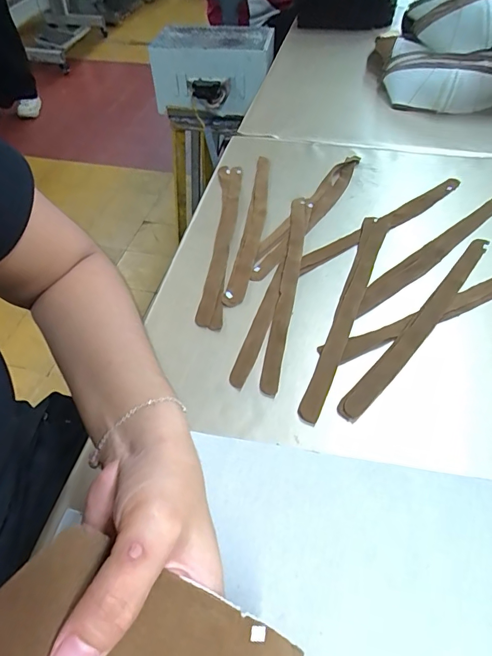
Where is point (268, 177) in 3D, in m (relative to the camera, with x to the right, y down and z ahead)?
(0.034, -0.224, 0.621)

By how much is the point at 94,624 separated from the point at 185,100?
3.923 ft

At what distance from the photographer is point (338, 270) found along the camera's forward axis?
0.495m

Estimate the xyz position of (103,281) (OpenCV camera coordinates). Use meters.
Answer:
(-0.110, -0.036, 0.323)

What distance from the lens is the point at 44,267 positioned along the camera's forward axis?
11.86 inches

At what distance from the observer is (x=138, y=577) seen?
15.2cm

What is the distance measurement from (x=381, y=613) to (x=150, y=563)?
0.206 m

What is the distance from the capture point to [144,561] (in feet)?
0.509

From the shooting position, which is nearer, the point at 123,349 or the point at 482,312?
the point at 123,349

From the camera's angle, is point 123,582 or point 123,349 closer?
point 123,582

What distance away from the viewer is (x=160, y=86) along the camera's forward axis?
3.659 ft

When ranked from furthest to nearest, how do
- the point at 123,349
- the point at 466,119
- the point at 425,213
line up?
the point at 466,119, the point at 425,213, the point at 123,349

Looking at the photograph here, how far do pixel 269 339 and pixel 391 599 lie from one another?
9.22 inches

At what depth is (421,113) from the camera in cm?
77.9

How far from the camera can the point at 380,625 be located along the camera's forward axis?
277mm

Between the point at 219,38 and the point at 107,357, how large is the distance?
1148 mm

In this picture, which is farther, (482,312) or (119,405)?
(482,312)

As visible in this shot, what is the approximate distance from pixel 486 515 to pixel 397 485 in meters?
0.067

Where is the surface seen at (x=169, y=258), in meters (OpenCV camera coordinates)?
(-0.305, -0.278, 1.663)

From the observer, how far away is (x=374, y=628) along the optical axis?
276mm

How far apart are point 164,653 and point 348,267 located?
41.8 centimetres

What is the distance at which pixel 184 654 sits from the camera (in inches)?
6.37

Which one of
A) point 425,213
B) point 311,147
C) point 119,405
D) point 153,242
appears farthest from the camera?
point 153,242
